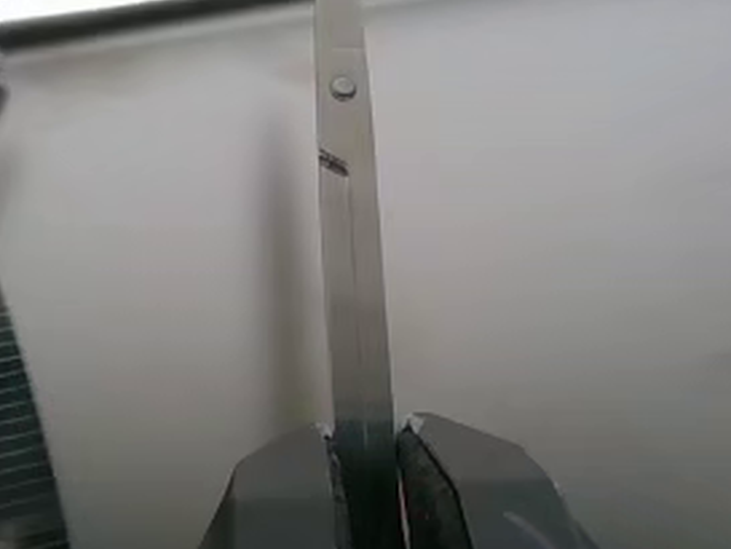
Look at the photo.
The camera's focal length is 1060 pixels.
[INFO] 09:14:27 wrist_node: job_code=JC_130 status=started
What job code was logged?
The logged job code is JC_130.
Compare the depth of point (220,277) and point (531,478). Which is farther? Tell me briefly.
Looks like point (220,277).
Determine the distance from the thin instrument located at (346,215) to point (236,119). Tell me briefly.
Around 1.8 inches.
If I drew a straight line from point (84,309) to point (277,301), how long would it be? Tell me briefly.
Somewhere around 0.9 inches.
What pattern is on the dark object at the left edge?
It has thin, light lines running across it.
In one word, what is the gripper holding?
Instrument
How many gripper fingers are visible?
Two fingers
Where along the depth axis is the thin instrument located at (346,215), counting from the camera? Tell me briefly.
4.1 inches from the camera.
